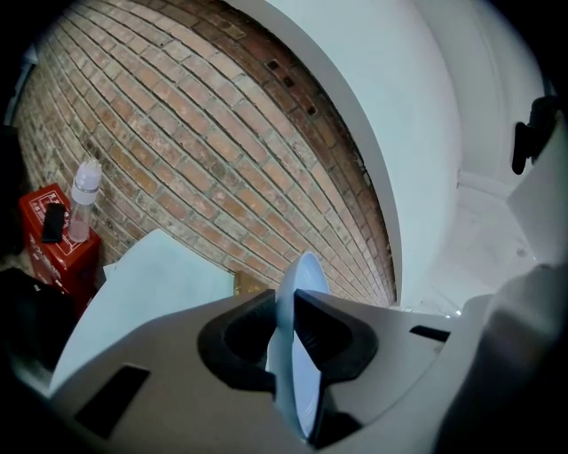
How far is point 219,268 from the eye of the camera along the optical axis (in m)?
0.462

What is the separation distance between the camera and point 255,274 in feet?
1.749

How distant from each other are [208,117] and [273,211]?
1.140ft

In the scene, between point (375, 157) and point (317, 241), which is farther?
point (317, 241)

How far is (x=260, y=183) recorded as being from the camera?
0.399m

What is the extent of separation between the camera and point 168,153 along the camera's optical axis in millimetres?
279

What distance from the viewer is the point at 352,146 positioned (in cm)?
44.5

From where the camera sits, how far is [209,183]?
13.78 inches

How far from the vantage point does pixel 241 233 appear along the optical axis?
444 millimetres

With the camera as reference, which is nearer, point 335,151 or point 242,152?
point 242,152

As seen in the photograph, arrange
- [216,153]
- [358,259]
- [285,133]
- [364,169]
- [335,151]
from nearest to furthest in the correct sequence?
[216,153]
[285,133]
[335,151]
[364,169]
[358,259]

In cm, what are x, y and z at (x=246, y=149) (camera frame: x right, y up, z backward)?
(-10.7, 21.9, -34.8)

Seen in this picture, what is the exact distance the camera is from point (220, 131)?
12.06 inches

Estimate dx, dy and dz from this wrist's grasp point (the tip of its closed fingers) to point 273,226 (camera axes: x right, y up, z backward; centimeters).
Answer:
(-4.2, 5.0, -36.2)

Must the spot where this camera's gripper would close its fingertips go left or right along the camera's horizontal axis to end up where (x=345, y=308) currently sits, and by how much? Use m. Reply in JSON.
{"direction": "right", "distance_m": 0.027}

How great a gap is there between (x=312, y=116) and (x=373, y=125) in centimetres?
19.0

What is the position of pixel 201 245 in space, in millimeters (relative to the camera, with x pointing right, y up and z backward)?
(-276, -67, -412)

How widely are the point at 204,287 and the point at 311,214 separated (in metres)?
0.437

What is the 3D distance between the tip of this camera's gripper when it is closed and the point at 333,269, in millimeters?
672

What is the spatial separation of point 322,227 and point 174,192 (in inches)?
21.35

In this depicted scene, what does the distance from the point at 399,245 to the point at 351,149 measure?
2.039 ft

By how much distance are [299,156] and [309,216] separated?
221 millimetres

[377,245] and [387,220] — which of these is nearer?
[387,220]

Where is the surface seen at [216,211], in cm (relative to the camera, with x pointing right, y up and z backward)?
(-20.5, 4.3, -38.8)

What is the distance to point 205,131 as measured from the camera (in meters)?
0.293

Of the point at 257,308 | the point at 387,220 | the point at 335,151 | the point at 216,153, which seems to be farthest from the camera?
the point at 387,220

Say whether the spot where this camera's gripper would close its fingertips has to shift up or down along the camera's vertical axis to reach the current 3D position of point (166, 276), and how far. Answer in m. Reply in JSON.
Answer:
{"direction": "down", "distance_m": 0.076}
